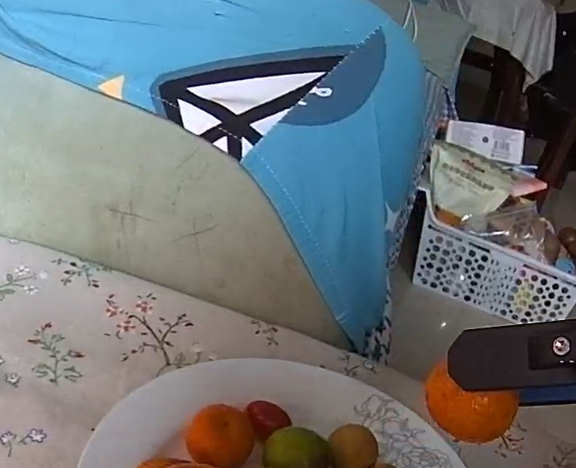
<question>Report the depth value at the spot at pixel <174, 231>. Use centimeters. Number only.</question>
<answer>40.2</answer>
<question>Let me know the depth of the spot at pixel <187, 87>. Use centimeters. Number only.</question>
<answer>36.3</answer>
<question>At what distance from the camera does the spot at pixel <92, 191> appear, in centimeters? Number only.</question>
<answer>40.6</answer>
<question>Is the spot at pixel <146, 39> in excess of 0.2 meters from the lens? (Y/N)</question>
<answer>Y.</answer>
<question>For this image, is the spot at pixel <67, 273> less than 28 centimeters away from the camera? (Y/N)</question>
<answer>N.</answer>
